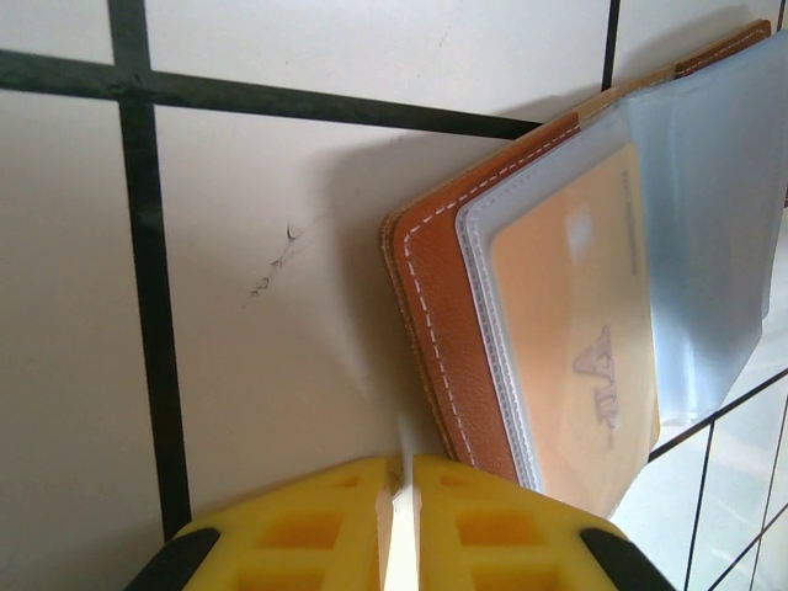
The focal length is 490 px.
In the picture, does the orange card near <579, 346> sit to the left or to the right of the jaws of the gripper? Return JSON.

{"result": "right"}

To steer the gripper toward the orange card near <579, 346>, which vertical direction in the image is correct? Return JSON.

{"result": "up"}

